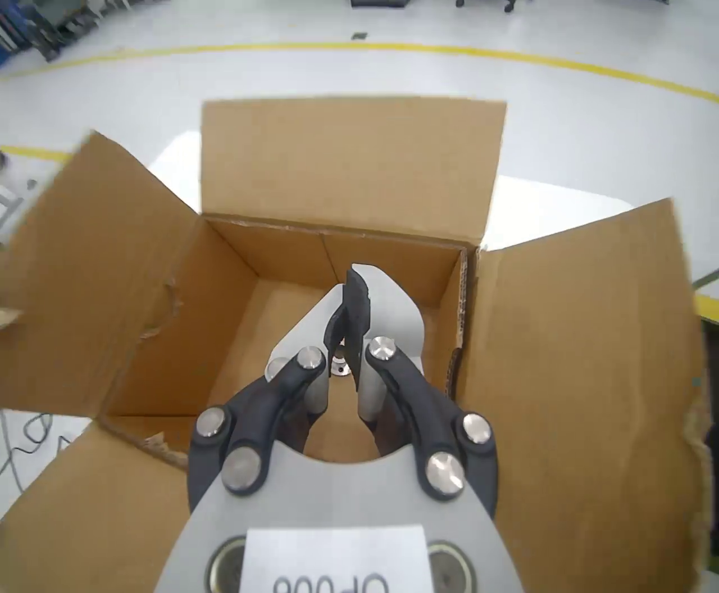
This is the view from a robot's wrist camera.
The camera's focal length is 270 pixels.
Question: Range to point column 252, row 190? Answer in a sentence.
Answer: Measured from the camera, point column 252, row 190 is 284 mm away.

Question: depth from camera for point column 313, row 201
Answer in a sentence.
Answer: In camera coordinates, point column 313, row 201 has a depth of 266 mm.

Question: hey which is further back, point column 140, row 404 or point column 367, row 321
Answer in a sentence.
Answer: Between point column 140, row 404 and point column 367, row 321, the greater distance from the camera belongs to point column 140, row 404.

